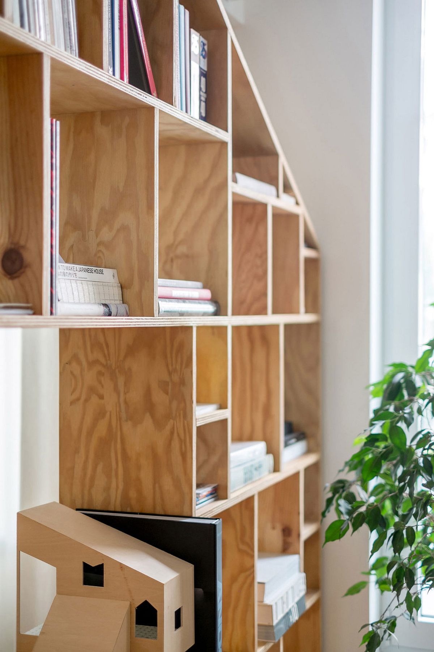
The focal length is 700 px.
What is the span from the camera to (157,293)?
1.27 m

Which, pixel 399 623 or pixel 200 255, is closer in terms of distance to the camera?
pixel 200 255

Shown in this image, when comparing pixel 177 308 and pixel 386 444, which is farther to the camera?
pixel 386 444

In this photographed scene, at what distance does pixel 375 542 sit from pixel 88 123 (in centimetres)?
116

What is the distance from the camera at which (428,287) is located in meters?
2.26

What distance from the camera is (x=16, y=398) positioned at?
5.86ft

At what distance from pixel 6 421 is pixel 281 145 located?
124 cm

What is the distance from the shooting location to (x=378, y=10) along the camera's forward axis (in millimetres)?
2184

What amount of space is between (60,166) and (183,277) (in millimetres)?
390

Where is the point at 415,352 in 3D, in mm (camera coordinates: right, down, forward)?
(639, 86, 2254)

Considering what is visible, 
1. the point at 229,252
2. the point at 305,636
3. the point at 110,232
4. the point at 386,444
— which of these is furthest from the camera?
the point at 305,636

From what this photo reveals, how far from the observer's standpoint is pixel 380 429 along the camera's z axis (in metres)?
2.19

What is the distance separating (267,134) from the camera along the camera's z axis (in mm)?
1812

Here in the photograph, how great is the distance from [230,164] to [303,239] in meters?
0.56

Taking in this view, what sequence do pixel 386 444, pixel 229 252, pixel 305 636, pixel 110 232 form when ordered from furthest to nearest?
1. pixel 305 636
2. pixel 386 444
3. pixel 229 252
4. pixel 110 232

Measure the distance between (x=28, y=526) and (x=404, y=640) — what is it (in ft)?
4.96

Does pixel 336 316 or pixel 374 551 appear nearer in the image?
pixel 374 551

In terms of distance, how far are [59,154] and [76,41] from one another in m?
0.18

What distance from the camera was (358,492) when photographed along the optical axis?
2105mm

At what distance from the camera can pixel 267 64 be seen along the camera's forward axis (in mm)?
2297

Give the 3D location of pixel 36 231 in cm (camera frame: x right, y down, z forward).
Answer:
(-25, -13, 96)

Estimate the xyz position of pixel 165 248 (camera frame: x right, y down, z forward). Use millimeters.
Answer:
(-117, -176, 1591)

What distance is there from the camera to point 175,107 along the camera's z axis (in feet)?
4.31
